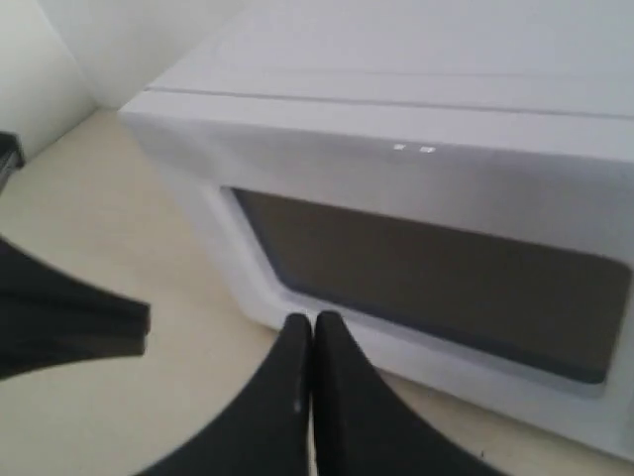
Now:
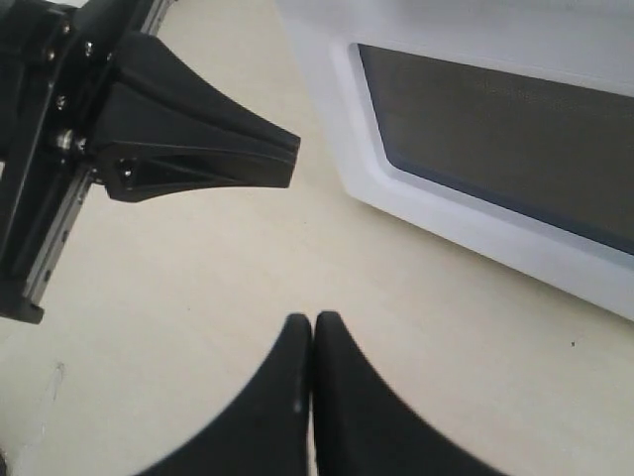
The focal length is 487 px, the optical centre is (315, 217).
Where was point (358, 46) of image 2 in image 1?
[231, 189]
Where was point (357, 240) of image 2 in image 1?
hidden
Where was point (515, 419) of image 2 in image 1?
out of view
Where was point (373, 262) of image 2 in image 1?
hidden
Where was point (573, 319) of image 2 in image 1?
[480, 431]
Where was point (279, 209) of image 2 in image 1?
[181, 345]
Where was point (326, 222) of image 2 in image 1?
[230, 353]
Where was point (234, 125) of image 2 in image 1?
[67, 303]
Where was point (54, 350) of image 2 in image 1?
out of view
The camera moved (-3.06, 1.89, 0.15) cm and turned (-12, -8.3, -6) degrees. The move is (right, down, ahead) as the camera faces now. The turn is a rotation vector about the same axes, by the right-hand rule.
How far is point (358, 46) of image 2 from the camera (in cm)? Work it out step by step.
Same point in image 1: (231, 189)
Lens distortion: small
Without the rotation = (231, 189) rotated by (12, 8.3, 6) degrees = (310, 80)
Shift in x = 310 - 358 = -48 px
Pixels from centre = 310 - 315 = -5 px
Depth = (focal length * move right - pixels from centre * move ahead) / shift = (487 * (-3.06) - (-5) * 0.15) / (-48) = (-1490.22 - (-0.75)) / (-48) = -1489.47 / (-48) = 31.0 cm
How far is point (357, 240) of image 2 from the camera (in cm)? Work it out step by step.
Same point in image 1: hidden, so can't triangulate
Estimated depth: about 46.8 cm
